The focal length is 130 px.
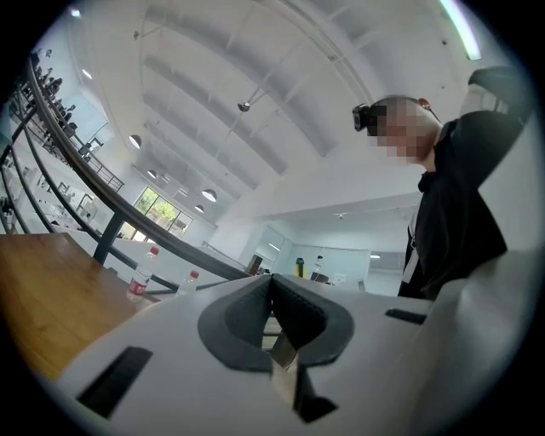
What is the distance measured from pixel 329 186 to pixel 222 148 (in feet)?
11.824

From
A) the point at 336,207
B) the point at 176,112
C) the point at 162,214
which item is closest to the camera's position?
the point at 336,207

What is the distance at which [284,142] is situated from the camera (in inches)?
113.69

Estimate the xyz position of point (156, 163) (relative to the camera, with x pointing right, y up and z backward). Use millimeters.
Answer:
(-5896, 2662, -4962)

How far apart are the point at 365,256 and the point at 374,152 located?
2.350m

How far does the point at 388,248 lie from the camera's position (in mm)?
2298

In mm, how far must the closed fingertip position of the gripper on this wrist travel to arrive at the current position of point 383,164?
2018

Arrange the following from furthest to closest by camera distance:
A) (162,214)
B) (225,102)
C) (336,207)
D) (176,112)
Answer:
(162,214), (176,112), (225,102), (336,207)

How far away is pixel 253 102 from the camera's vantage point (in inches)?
67.72

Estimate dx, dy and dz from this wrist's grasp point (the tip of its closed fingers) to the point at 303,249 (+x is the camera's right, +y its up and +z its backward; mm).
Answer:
(1059, -1122, -4062)

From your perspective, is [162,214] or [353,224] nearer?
[353,224]

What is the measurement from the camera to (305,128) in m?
2.218

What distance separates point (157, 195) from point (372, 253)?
966.4 centimetres

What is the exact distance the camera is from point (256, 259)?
2368 mm

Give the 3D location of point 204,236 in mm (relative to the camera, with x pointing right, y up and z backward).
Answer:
(-3933, -1246, -6981)

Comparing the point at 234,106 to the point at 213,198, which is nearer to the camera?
the point at 234,106

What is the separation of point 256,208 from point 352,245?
2.826 meters

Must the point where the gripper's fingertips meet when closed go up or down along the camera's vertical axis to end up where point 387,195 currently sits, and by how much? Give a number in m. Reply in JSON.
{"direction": "up", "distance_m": 0.264}

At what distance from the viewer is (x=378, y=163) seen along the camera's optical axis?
4.540ft

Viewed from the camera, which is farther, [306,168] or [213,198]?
[213,198]

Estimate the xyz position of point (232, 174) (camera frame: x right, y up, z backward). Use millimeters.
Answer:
(-1509, 1525, -4631)

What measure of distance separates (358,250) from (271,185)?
303.2 centimetres

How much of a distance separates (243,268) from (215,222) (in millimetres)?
5277

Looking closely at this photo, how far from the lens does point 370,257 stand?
2.536 meters

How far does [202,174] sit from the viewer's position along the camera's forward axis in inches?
190.97

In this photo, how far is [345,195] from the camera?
1566 mm

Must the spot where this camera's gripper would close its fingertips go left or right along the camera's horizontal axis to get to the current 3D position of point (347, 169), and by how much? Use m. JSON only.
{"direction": "right", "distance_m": 1.187}
